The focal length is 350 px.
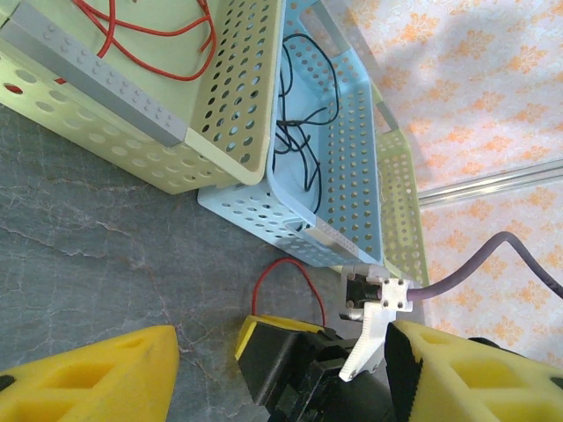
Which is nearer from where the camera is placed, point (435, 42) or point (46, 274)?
point (46, 274)

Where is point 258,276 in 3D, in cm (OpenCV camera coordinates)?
(-1.8, 6.2, 33.2)

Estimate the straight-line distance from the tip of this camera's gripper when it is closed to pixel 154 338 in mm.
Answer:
33

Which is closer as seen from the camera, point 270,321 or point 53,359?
point 53,359

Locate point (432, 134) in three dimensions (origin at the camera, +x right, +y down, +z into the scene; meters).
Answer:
(0.324, -0.162, 0.719)

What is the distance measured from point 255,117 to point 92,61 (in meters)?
0.125

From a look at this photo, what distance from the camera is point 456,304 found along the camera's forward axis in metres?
0.796

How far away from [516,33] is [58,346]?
0.666 m

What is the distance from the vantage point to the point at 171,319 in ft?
0.796

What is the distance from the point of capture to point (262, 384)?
242 mm

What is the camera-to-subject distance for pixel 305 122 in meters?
0.447

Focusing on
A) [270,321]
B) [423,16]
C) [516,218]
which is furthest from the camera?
[516,218]

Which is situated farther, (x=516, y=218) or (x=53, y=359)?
(x=516, y=218)

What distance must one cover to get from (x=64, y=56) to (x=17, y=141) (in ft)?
0.270

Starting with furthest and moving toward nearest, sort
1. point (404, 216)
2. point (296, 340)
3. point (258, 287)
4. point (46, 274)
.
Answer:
1. point (404, 216)
2. point (258, 287)
3. point (296, 340)
4. point (46, 274)

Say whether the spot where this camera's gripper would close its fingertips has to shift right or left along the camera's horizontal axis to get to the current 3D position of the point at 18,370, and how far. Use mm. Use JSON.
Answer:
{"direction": "left", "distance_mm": 52}

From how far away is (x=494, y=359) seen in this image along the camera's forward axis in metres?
0.069

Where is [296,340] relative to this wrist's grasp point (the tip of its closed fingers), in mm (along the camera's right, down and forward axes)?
(12, 55, 147)

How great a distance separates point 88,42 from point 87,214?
0.387 ft

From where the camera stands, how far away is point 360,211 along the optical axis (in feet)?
1.358

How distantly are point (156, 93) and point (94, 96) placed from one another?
128 mm

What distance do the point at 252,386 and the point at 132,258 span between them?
12.5 cm

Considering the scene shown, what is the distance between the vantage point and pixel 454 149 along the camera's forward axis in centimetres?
76.0

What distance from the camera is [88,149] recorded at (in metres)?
0.215

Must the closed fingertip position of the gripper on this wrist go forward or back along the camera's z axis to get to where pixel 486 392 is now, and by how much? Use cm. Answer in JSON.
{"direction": "back", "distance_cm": 3.5}

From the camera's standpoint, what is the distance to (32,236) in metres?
0.183

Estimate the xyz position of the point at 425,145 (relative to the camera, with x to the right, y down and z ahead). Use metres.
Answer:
(0.324, -0.145, 0.753)
